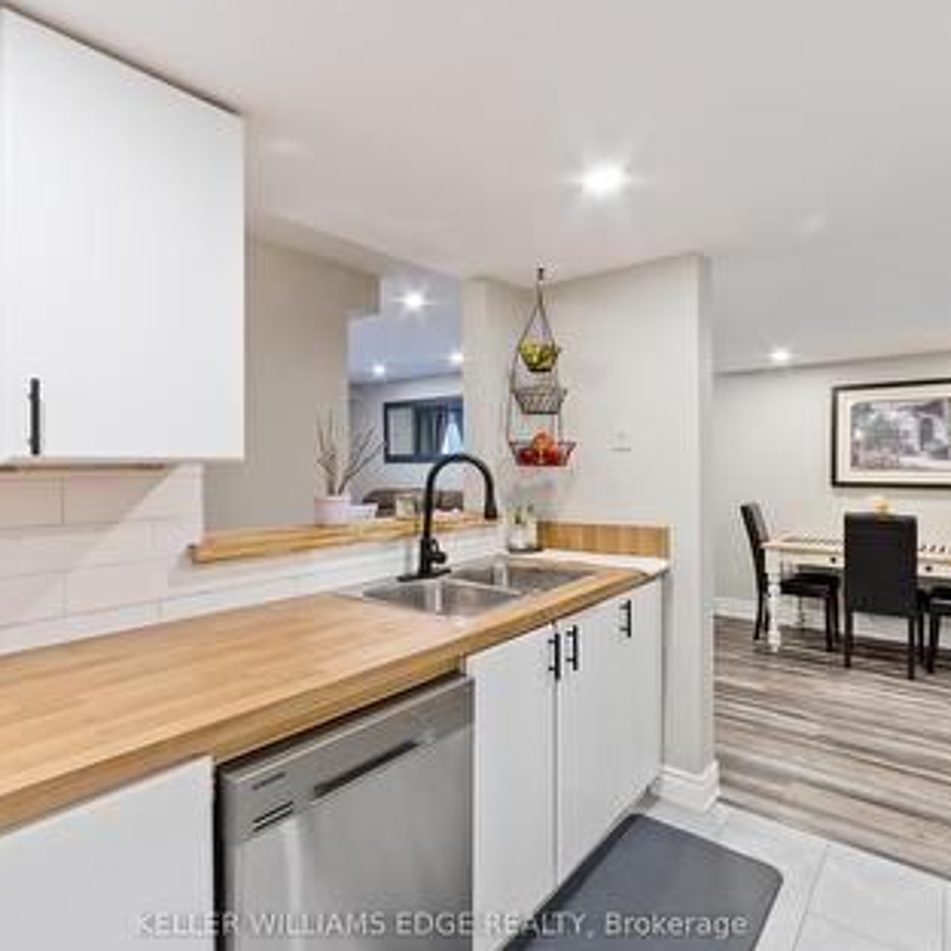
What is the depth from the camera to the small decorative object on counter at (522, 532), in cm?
284.2
